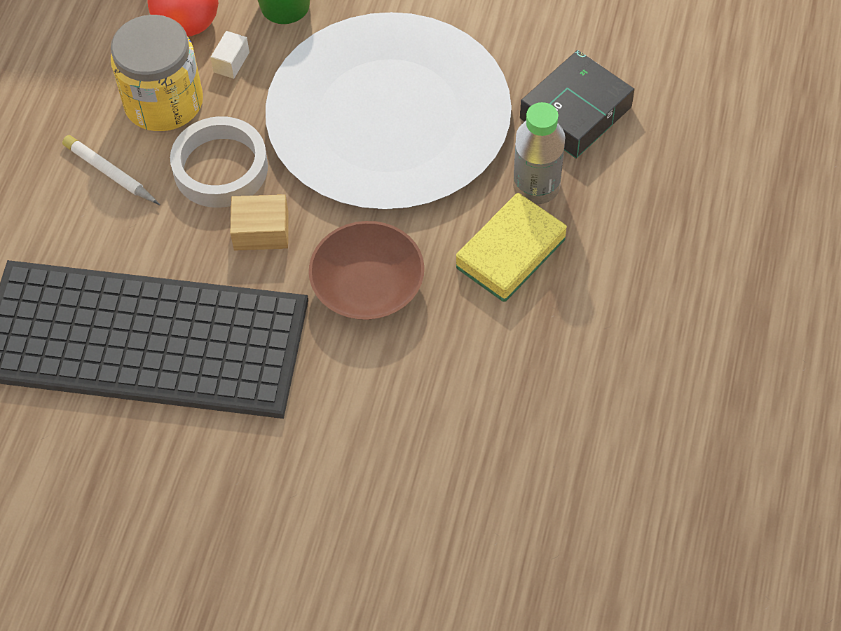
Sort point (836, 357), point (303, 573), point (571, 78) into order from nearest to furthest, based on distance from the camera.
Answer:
point (303, 573), point (836, 357), point (571, 78)

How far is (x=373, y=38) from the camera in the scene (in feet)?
5.555

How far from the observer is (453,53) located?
168.0 centimetres

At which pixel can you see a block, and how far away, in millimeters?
(230, 55), 1665 millimeters

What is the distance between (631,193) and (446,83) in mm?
234

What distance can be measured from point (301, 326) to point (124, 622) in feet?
1.062

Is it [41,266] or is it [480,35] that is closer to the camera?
[41,266]

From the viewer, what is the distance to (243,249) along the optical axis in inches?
61.84

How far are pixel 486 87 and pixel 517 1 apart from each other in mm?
135

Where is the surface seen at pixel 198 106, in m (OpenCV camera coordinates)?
(-0.232, -0.218, 1.650)

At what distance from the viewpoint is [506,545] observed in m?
1.411

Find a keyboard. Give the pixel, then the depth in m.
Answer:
[148, 338], 1.508 m

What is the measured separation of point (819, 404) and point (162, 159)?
70.1 centimetres

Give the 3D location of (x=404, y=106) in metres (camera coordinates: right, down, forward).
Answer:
(-0.017, -0.219, 1.655)

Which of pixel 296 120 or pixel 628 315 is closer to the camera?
pixel 628 315

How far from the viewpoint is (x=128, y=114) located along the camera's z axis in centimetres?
164.2

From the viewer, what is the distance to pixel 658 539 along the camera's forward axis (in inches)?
55.57

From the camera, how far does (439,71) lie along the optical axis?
167.6cm

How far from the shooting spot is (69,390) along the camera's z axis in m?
1.491
